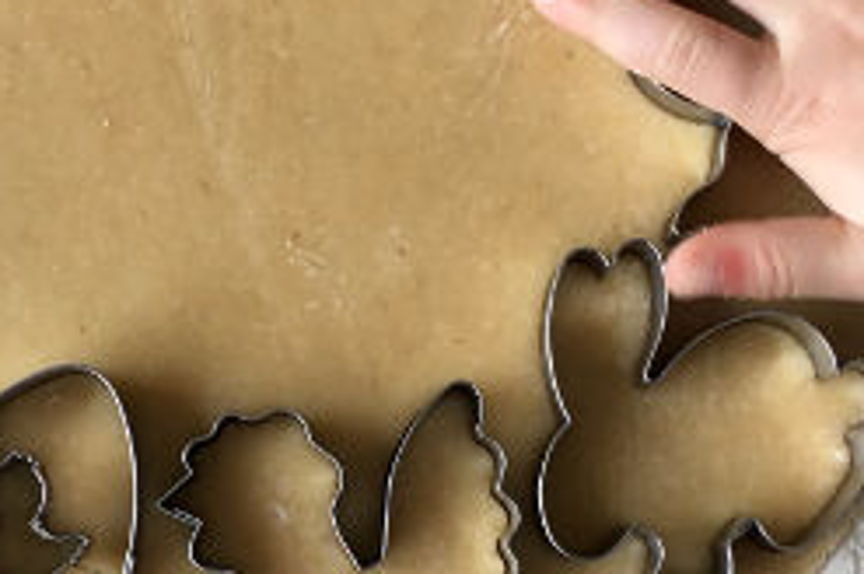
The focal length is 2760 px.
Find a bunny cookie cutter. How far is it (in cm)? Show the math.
Position in the image: (662, 372)
Endpoints: (547, 302), (834, 526)
Apparent size = √((834 - 547)² + (526 - 302)²) = 364 px
True size ≈ 6.6 cm
Depth = focal length × true size / apparent size = 2760 × 6.6 / 364 = 50.0 cm
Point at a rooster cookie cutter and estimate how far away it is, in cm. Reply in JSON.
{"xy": [358, 565], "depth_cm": 50.3}
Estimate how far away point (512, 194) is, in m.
0.51
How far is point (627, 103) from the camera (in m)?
0.52
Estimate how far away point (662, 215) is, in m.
0.51
